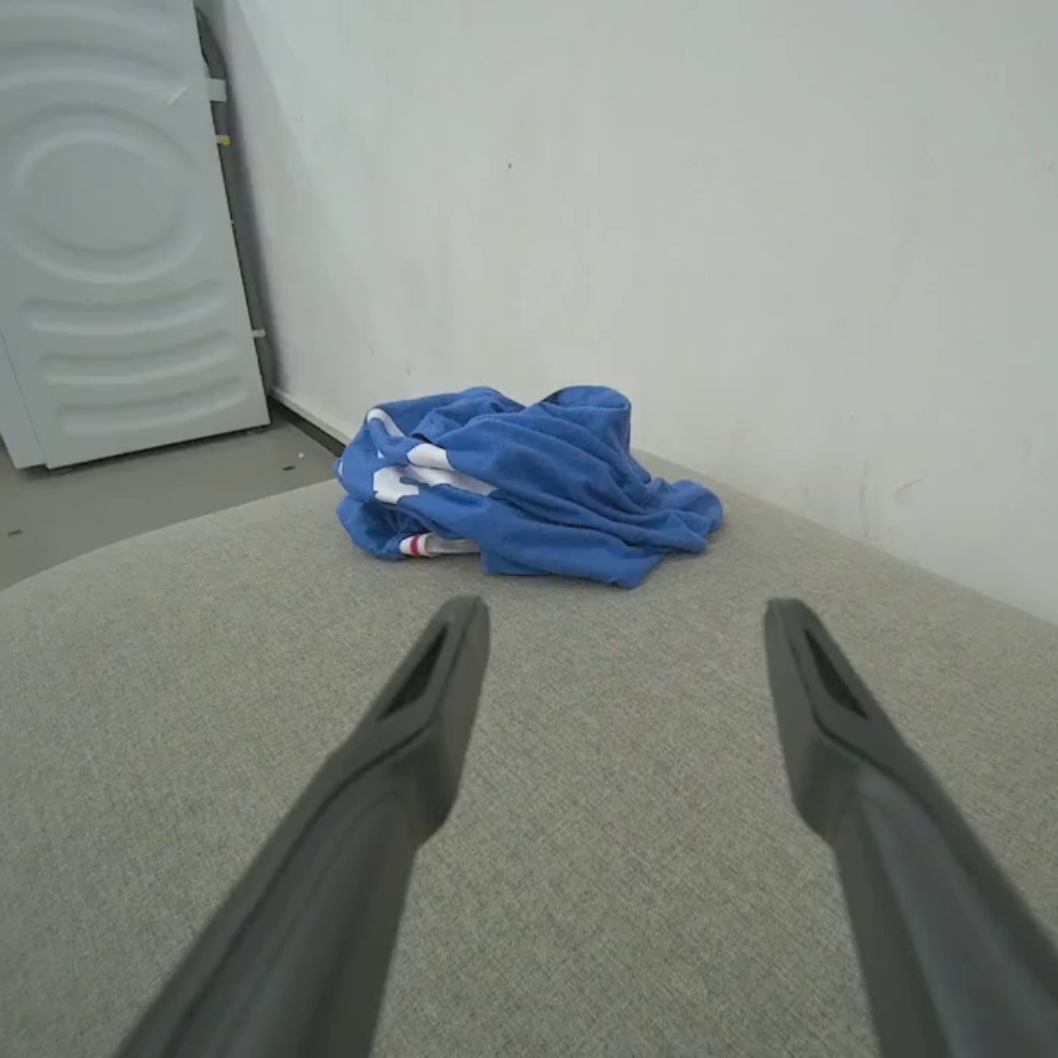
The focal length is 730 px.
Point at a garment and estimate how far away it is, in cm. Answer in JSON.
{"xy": [498, 479], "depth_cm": 38.7}
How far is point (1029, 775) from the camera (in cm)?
28.6
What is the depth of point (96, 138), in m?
1.222
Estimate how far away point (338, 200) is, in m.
1.201
